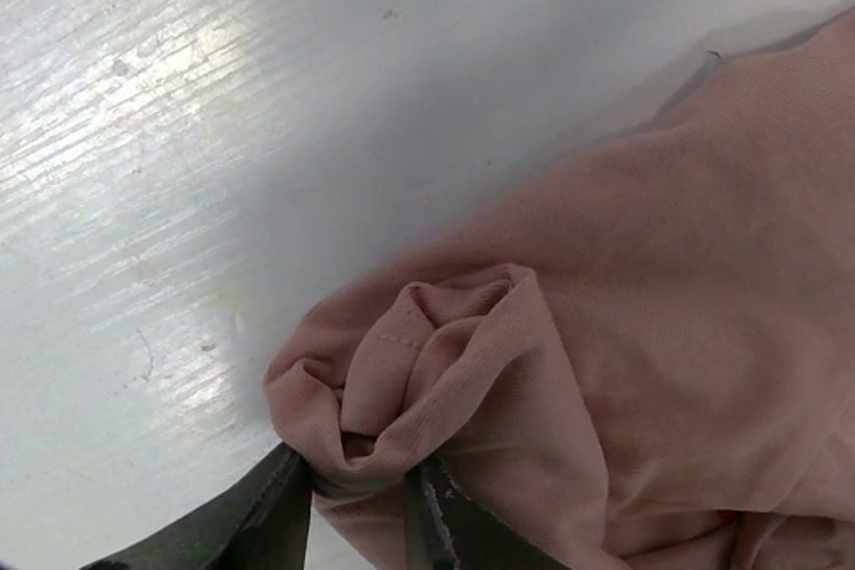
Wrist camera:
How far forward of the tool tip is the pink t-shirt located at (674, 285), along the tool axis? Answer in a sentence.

Depth-wise, along the approach, the pink t-shirt located at (674, 285) lies in front of the fingers by 2.2cm.

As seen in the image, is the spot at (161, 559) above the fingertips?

No.

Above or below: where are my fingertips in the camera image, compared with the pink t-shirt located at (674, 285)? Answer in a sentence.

In the camera image, the fingertips are below the pink t-shirt located at (674, 285).

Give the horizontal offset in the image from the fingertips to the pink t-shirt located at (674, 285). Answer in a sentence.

The arm's lateral step to align the jaws with the pink t-shirt located at (674, 285) is 6.7cm to the right.

